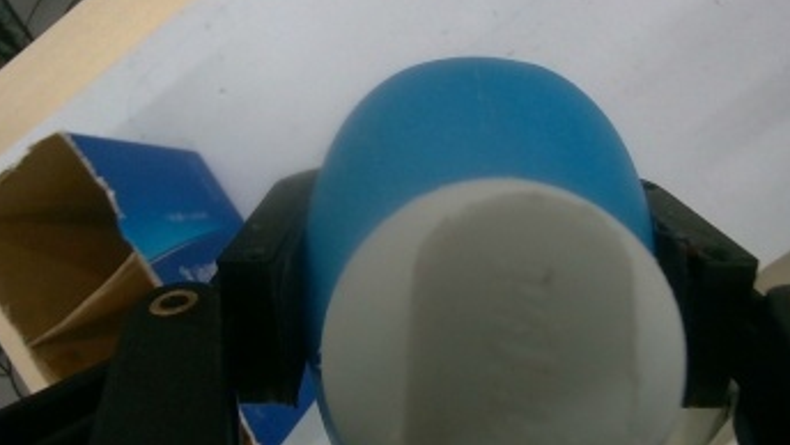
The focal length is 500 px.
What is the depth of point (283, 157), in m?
0.47
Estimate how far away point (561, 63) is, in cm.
44.3
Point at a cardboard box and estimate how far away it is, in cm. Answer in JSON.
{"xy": [63, 253], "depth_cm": 38.8}
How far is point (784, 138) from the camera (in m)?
0.42
